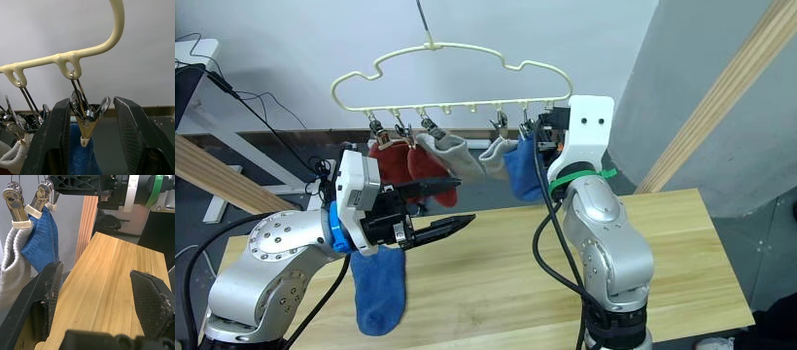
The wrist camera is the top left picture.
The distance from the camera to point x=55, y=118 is 74 mm.
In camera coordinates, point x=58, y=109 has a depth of 81 mm.
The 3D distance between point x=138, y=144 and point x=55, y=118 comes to 41 mm.
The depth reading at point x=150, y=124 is 71 mm.
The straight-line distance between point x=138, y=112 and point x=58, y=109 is 43 mm.
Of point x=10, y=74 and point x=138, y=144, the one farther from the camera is point x=10, y=74.
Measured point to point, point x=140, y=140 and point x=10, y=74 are 114 mm apart.
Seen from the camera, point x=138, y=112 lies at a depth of 78 mm.
